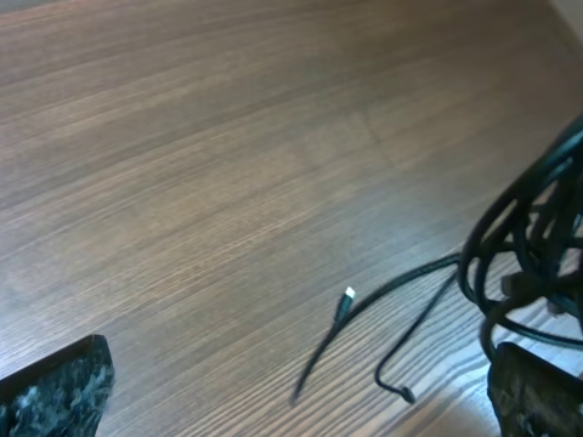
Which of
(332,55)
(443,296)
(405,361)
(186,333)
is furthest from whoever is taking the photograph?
(332,55)

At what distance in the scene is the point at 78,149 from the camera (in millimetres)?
438

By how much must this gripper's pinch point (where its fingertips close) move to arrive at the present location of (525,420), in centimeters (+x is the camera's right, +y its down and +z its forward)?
(4.6, 0.8, -1.5)

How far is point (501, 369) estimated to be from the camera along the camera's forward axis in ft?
0.291

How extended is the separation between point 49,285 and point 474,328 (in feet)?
1.542

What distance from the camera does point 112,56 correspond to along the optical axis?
48.1 centimetres

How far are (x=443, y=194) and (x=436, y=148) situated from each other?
2.69 inches

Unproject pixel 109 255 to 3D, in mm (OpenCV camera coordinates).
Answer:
(-187, 38, 411)

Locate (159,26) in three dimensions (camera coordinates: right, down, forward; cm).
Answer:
(-16.8, -24.6, 50.8)

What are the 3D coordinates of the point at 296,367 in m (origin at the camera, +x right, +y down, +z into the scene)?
(0.006, 0.156, 0.413)

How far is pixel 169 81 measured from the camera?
0.486m

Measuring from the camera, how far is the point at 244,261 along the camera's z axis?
0.437 meters

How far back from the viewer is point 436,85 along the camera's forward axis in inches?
22.53

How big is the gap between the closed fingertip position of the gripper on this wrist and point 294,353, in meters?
0.340

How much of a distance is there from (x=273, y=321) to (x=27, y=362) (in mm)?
233

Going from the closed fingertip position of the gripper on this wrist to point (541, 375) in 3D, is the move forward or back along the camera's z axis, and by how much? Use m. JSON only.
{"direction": "back", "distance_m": 0.021}

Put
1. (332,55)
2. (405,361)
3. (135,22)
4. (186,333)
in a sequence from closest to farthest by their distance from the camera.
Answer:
(186,333) → (405,361) → (135,22) → (332,55)

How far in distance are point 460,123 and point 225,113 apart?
13.15 inches

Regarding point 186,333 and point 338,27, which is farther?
point 338,27

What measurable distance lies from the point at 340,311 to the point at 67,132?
0.363 meters

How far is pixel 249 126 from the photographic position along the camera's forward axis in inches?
19.26

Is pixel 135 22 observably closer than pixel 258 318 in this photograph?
No

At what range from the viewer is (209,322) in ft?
1.345

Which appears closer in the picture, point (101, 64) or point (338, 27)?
point (101, 64)

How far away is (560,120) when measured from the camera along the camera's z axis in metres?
0.603

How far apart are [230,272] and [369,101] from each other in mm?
301

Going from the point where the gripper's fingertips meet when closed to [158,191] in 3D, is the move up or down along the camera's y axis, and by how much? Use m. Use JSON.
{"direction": "up", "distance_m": 0.064}
